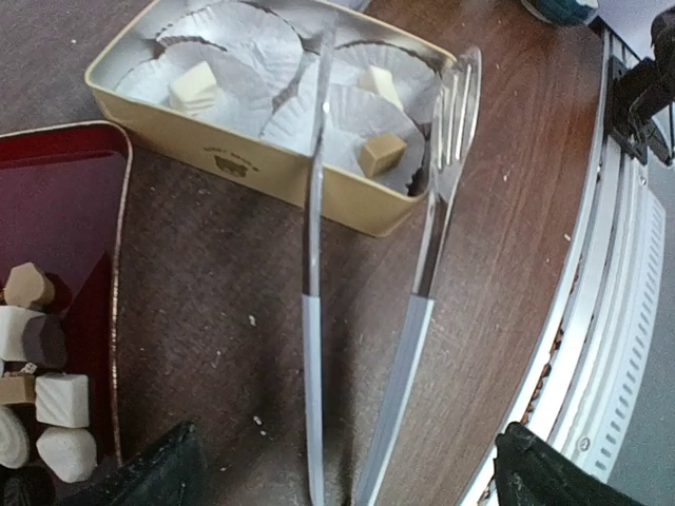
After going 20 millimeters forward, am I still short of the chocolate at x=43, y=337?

yes

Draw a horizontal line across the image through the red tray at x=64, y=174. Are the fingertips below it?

yes

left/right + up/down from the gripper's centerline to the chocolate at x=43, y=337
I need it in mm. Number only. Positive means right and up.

(-145, 4)

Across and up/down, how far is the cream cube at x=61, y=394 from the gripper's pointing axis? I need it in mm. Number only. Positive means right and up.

(-137, -21)

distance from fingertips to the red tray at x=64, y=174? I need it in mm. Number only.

213

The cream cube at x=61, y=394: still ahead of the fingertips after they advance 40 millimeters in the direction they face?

no

